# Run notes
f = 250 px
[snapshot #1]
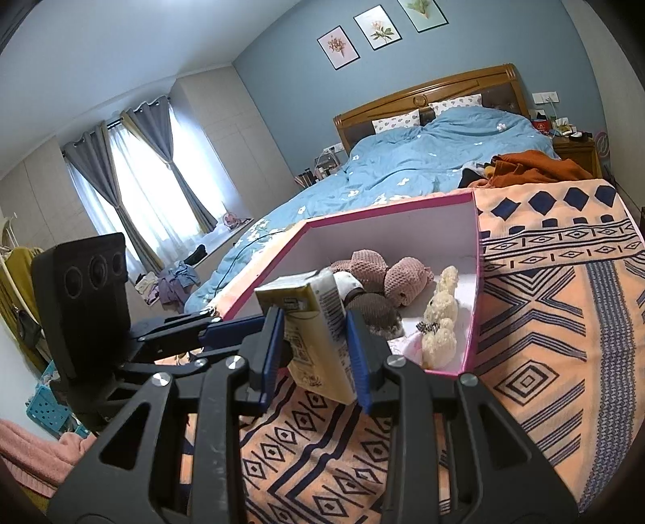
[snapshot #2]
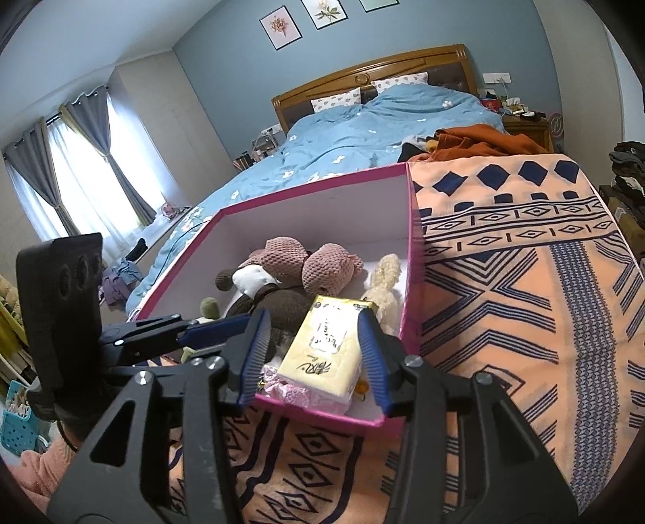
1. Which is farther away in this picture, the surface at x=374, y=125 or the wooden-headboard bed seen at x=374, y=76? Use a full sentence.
Between the wooden-headboard bed seen at x=374, y=76 and the surface at x=374, y=125, the one that lies farther from the camera is the wooden-headboard bed seen at x=374, y=76.
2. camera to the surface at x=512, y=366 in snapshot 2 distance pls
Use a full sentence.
In camera coordinates, the surface at x=512, y=366 in snapshot 2 has a depth of 0.137m.
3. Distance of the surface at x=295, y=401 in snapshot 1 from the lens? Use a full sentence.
The z-distance from the camera to the surface at x=295, y=401 in snapshot 1 is 0.268m.
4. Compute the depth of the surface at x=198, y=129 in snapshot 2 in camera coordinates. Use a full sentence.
The surface at x=198, y=129 in snapshot 2 has a depth from the camera of 2.354m.
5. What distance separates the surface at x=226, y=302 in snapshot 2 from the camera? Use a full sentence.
The photo places the surface at x=226, y=302 in snapshot 2 at a depth of 0.362m.
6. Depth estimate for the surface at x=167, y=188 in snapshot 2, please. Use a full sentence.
The z-distance from the camera to the surface at x=167, y=188 in snapshot 2 is 2.261m.
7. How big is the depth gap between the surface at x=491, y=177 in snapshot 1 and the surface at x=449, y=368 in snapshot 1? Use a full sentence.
The additional distance from the camera to the surface at x=491, y=177 in snapshot 1, beyond the surface at x=449, y=368 in snapshot 1, is 0.294m.
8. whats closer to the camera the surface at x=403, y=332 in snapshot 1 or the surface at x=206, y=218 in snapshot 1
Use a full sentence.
Between the surface at x=403, y=332 in snapshot 1 and the surface at x=206, y=218 in snapshot 1, the lens is nearest to the surface at x=403, y=332 in snapshot 1.
